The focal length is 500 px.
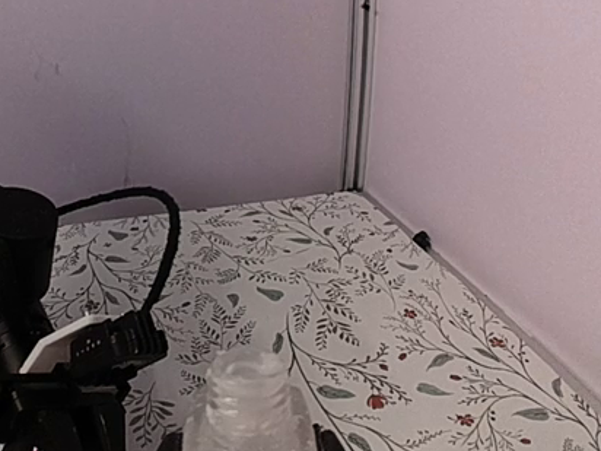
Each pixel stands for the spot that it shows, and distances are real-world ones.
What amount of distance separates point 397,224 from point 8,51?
0.575 m

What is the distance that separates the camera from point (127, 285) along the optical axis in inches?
19.90

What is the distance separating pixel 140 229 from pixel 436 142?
0.394m

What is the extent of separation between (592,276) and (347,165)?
0.468 meters

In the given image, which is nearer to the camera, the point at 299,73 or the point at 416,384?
the point at 416,384

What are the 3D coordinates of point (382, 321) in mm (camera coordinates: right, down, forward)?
(81, 94, 476)

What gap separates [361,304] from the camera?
49.9 centimetres

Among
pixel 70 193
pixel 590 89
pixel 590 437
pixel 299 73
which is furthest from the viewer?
pixel 299 73

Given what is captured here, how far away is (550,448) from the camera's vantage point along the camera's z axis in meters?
0.330

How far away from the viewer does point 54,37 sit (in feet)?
1.850

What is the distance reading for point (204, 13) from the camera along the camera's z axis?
62.4 centimetres

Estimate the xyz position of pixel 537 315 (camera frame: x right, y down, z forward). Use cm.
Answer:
(24.9, 9.6, 47.7)

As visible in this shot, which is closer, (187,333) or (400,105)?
(187,333)

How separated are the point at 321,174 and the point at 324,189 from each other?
0.089ft

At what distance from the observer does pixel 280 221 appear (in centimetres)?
65.7

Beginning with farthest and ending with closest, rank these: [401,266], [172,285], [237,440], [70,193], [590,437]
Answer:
[70,193]
[401,266]
[172,285]
[590,437]
[237,440]

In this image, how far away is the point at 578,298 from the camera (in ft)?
1.386

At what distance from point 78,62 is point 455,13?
0.485m

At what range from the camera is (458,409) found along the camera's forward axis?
1.222ft

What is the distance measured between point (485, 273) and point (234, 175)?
1.294ft

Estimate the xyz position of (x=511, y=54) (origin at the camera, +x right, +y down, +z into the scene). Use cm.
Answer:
(22.1, -17.1, 46.1)

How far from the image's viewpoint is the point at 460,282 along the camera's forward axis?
540 millimetres

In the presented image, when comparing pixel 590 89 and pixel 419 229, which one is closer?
pixel 590 89
